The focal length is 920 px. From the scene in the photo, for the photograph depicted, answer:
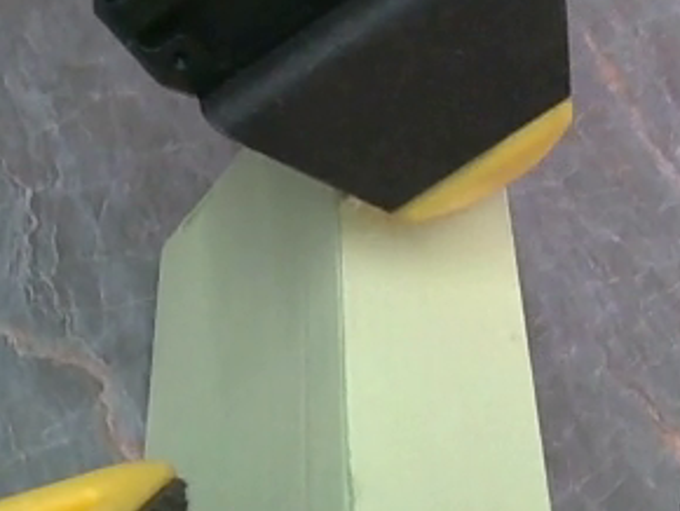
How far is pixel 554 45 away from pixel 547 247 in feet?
0.640

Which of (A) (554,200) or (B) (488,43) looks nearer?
(B) (488,43)

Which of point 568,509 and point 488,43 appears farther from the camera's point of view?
point 568,509

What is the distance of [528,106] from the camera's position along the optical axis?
5.82 inches

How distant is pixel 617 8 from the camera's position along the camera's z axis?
0.416 meters

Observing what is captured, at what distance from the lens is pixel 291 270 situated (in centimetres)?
17.8

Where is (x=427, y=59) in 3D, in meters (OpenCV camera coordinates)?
(0.013, -0.030, 0.136)

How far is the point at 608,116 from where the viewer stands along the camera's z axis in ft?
1.236

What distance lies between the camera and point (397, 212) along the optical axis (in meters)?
0.155

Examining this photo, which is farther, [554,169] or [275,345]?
[554,169]

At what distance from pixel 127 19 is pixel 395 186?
4.9cm

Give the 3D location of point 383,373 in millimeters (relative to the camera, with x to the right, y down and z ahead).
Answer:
(8, 19, 154)

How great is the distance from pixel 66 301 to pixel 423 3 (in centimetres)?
15.4

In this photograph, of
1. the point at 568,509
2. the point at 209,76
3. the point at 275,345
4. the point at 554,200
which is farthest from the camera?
the point at 554,200

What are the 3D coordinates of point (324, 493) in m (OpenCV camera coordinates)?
(-0.002, 0.037, 0.151)

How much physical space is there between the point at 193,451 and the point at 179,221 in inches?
3.31

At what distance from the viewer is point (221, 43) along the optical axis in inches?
5.28

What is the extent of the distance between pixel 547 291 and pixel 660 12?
0.191 meters

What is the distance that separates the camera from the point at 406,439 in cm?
15.0

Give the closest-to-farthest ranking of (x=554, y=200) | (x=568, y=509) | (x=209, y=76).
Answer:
(x=209, y=76), (x=568, y=509), (x=554, y=200)

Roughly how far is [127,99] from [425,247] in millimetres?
149

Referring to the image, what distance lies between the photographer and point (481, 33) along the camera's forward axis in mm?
136

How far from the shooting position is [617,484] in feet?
0.972
